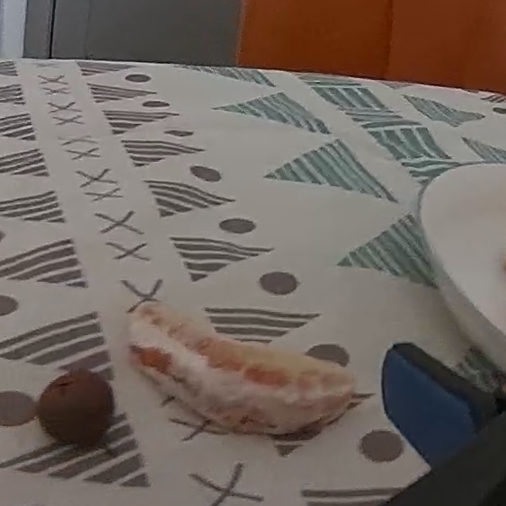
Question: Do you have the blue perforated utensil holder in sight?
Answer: no

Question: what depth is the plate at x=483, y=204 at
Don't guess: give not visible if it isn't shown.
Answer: 33.7 cm

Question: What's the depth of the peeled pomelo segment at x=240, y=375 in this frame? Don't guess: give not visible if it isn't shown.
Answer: 22.0 cm

